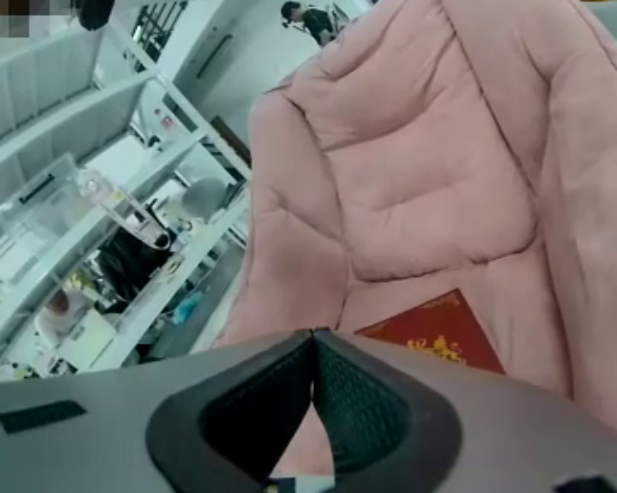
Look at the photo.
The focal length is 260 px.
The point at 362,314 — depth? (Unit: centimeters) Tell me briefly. Relative to the camera, the point at 362,314 sits at a depth of 46.1 cm.
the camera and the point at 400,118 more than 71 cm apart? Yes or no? No.
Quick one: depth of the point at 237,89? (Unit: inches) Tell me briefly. The point at 237,89 lies at roughly 178.1 in from the camera.
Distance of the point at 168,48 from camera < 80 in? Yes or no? No.
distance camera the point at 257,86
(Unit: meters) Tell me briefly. The distance between the lens and the point at 257,86 is 4.406 m.
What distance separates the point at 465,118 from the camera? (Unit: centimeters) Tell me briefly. In camera coordinates, the point at 465,118 has a depth of 33.3 cm.
